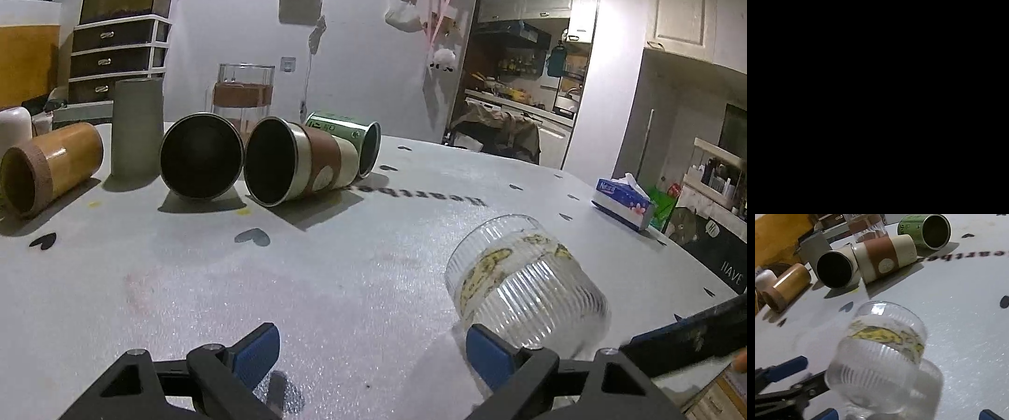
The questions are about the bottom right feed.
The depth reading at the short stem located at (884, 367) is 15 cm.
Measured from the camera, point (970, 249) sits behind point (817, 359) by 7 cm.
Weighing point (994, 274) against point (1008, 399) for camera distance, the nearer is point (1008, 399).
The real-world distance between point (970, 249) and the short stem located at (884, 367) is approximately 32 cm.
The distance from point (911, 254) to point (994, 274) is 15 cm.
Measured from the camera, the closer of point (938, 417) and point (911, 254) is point (938, 417).
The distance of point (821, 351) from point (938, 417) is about 20 cm.
